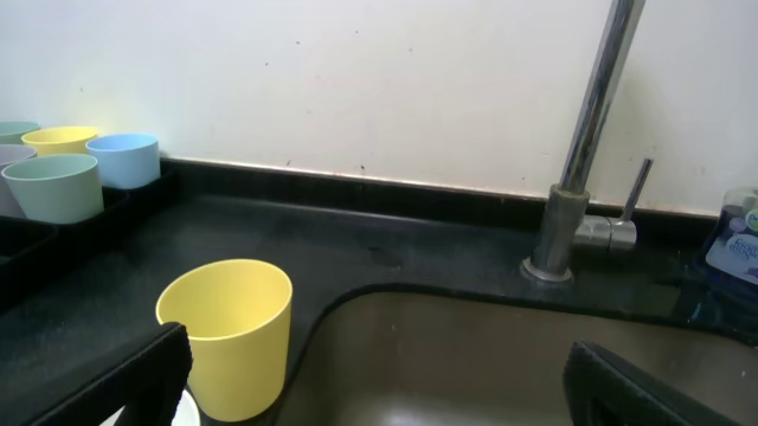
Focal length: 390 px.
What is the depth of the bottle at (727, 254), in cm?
41.0
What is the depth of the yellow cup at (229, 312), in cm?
25.3
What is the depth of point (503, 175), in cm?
48.2
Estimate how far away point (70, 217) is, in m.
0.388
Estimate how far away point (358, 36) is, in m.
0.435
